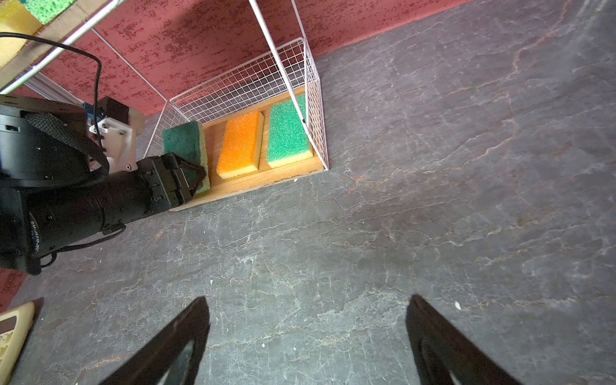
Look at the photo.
If a vertical line swept across the image from left to right, which would it hit last: the orange sponge near 240,153 or the light green sponge near 48,12?
1: the light green sponge 2: the orange sponge
Answer: 2
In a depth map where nearer surfaces are rendered brighter, which of the orange sponge near 240,153 or the light green sponge near 48,12 would appear darker?
1: the light green sponge 2: the orange sponge
Answer: 2
If you tore the picture into two strips with a vertical tear separating the light green sponge near 48,12 from the orange sponge near 240,153, which strip would the orange sponge near 240,153 be on, the left or right strip?
1: right 2: left
Answer: 1
To make 'the orange sponge near 240,153 is ___ the camera than the light green sponge near 48,12' true, which would you put in the blank, closer to or farther from?
1: closer to 2: farther from
Answer: 2
